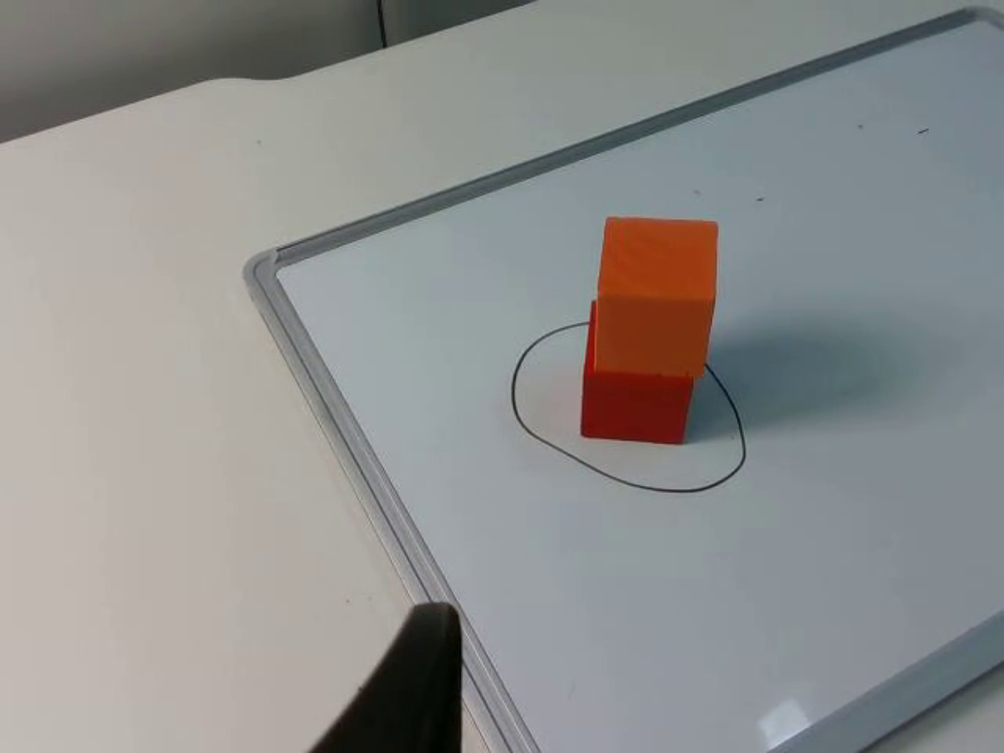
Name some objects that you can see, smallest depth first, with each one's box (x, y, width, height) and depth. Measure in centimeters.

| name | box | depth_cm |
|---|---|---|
| orange cube | [595, 216, 123, 162] | 40.5 |
| whiteboard | [249, 14, 755, 739] | 42.2 |
| red cube | [580, 303, 115, 141] | 45.6 |

